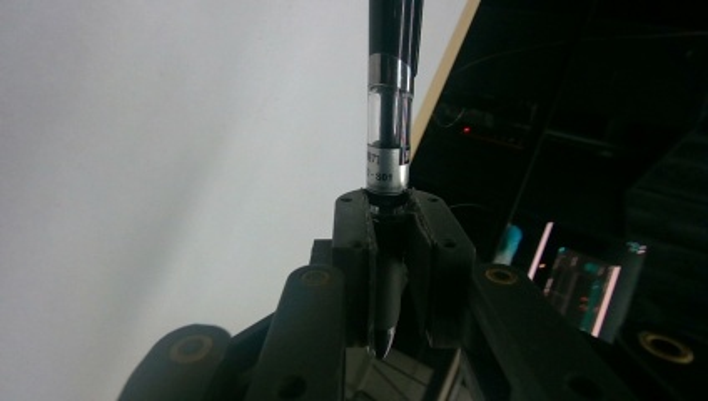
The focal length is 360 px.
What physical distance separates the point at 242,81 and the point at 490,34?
1.51 metres

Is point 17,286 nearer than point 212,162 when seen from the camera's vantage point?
Yes

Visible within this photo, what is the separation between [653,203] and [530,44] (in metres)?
1.03

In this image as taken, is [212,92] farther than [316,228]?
No

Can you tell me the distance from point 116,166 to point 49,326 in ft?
0.25

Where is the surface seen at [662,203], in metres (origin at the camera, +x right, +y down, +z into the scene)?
(1.464, 0.016, 1.707)

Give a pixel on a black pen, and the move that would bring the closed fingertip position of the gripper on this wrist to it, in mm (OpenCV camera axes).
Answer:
(388, 126), offset (-1, -23, -30)

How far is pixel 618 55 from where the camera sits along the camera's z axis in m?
1.31

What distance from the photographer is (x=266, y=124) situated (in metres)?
0.23

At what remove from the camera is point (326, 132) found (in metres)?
0.29

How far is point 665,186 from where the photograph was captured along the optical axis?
1677 millimetres

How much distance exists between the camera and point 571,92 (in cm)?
142.7

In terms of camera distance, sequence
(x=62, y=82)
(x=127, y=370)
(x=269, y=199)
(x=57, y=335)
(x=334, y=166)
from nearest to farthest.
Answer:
1. (x=62, y=82)
2. (x=57, y=335)
3. (x=127, y=370)
4. (x=269, y=199)
5. (x=334, y=166)

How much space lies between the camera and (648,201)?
173.2cm

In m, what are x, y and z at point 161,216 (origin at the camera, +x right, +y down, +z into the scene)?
(-0.100, 0.009, 0.187)

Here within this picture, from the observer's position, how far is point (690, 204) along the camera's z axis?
65.17 inches

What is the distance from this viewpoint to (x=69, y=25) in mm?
130

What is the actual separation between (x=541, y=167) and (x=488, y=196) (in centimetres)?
35.5
